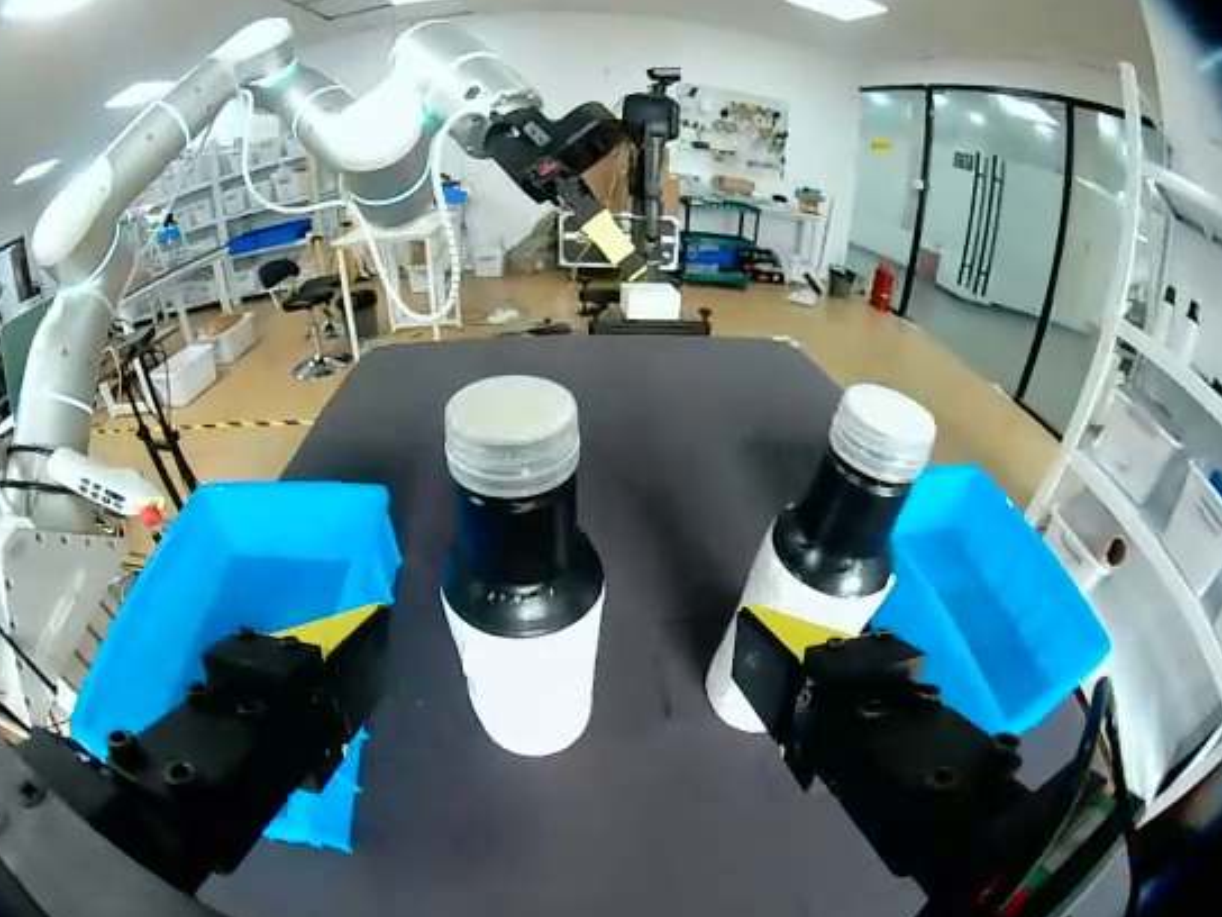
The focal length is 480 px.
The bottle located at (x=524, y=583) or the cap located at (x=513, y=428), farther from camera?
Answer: the bottle
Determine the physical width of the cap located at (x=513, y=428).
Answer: 0.037 m
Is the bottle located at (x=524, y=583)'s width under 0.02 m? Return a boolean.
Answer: false
